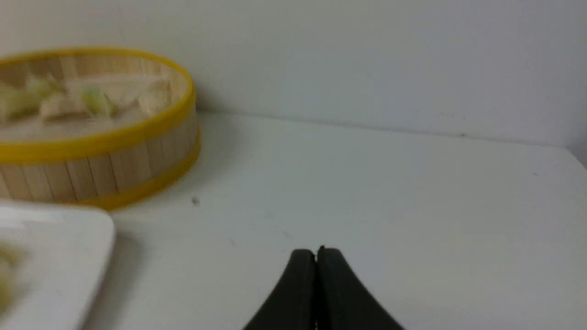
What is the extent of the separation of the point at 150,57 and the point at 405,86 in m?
0.338

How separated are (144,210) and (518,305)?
0.335 m

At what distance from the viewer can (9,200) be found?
1.228 ft

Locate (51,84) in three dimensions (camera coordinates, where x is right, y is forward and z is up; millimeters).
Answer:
(-314, 523, 110)

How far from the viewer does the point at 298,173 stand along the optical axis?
1.540 ft

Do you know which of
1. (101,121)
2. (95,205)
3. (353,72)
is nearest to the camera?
(95,205)

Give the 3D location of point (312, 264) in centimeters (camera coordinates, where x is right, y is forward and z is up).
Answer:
(0.3, 10.3, -2.3)

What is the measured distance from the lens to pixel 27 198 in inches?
14.64

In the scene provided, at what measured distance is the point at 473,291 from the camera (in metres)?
0.330

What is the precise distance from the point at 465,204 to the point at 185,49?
0.401 meters

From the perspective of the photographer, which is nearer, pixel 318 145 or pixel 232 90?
pixel 318 145

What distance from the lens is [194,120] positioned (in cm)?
47.7

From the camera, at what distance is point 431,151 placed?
1.726ft

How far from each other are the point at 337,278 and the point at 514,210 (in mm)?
391

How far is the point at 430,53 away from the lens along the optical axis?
0.514m

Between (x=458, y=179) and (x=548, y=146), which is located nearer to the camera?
(x=458, y=179)

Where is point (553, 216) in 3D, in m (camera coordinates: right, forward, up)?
(0.252, 0.420, -0.044)

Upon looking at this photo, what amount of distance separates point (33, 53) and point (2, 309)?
366 mm

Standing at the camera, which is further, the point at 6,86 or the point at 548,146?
the point at 548,146

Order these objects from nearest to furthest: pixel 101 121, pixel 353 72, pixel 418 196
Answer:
pixel 418 196
pixel 101 121
pixel 353 72

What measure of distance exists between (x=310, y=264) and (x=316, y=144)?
43.0cm

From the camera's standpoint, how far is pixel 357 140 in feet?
1.777

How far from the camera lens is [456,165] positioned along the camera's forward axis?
1.636ft
